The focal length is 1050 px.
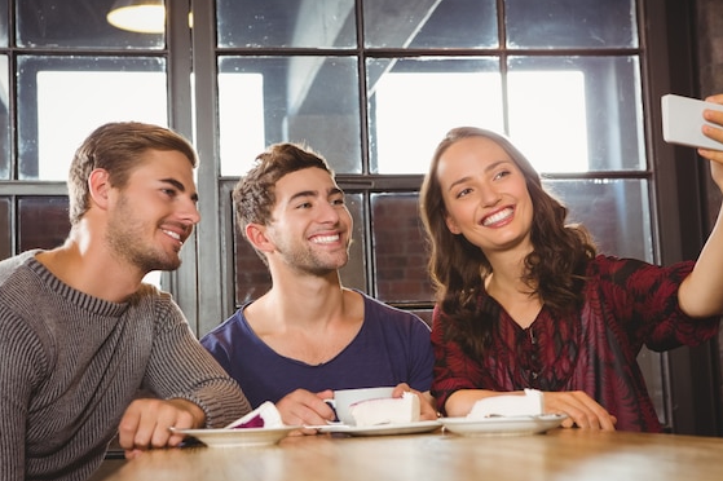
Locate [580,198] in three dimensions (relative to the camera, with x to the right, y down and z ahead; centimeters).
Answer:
(69, -13, 330)

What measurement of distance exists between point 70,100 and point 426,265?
1.19 m

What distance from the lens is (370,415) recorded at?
1705 millimetres

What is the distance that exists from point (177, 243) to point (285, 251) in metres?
0.39

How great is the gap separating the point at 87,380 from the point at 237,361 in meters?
0.49

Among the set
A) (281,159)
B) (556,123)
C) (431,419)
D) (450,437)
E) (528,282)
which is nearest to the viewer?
(450,437)

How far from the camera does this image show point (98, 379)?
2234 mm

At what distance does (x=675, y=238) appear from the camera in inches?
128

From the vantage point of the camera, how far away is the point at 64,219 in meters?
3.08

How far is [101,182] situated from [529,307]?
1012 mm

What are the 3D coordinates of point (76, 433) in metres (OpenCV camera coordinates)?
(-0.61, 0.41, 2.25)

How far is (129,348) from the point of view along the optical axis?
7.49 feet

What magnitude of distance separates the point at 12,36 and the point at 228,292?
1.01 metres

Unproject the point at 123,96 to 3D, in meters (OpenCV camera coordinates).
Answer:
(-0.72, -0.44, 3.18)

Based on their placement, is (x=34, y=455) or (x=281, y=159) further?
(x=281, y=159)

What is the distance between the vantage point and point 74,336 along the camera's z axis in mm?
2153

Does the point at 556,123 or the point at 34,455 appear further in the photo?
the point at 556,123

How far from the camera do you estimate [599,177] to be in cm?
332

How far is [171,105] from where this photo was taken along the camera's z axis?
3.16 metres

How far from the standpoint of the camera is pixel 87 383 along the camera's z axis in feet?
7.24

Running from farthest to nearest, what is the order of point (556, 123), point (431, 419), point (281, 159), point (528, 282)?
point (556, 123) → point (281, 159) → point (528, 282) → point (431, 419)

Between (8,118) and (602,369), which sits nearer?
(602,369)

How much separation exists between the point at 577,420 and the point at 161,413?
715mm
